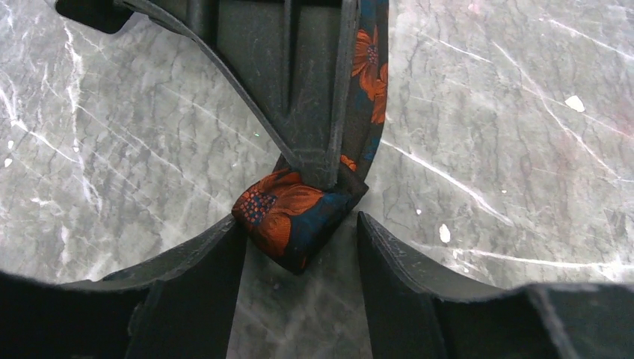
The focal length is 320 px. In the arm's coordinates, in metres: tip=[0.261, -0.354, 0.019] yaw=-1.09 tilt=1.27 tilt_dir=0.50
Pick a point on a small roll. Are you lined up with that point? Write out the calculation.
Small roll: pixel (294, 217)
Where the gripper would land if it went straight down: (302, 219)
Gap right in the image ≈ -0.001 m
Gap up in the image ≈ -0.006 m
Image right, in the arm's axes = (cos(yaw), sin(yaw)) = (cos(-1.09), sin(-1.09)) = (0.462, -0.887)
Image up, in the arm's axes = (-sin(yaw), cos(yaw)) = (0.887, 0.462)
Move = gap right × image right + gap up × image up = -0.001 × (0.462, -0.887) + (-0.006) × (0.887, 0.462) = (-0.006, -0.002) m
Target = tip + move = (0.261, -0.354) + (-0.006, -0.002) = (0.255, -0.356) m
Distance to move = √((-0.006)² + (-0.002)²) = 0.006 m
Lined up (within 0.02 m)? 0.006 < 0.02, so yes
